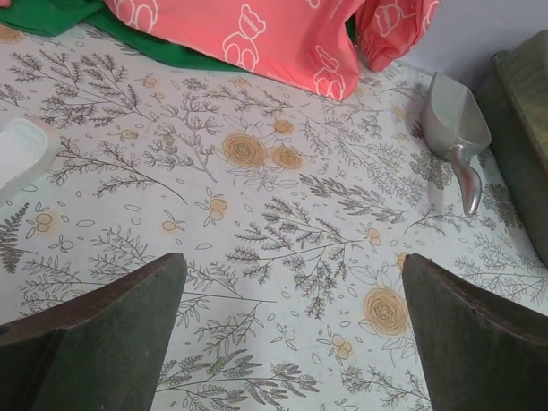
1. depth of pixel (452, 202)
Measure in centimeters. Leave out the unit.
39.6
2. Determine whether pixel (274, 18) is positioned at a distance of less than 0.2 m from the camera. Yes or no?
no
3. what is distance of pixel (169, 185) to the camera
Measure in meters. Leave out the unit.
0.301
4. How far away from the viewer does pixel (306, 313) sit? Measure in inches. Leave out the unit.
10.8
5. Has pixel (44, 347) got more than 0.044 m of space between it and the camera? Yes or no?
yes
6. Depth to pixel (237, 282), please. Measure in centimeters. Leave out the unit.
27.3
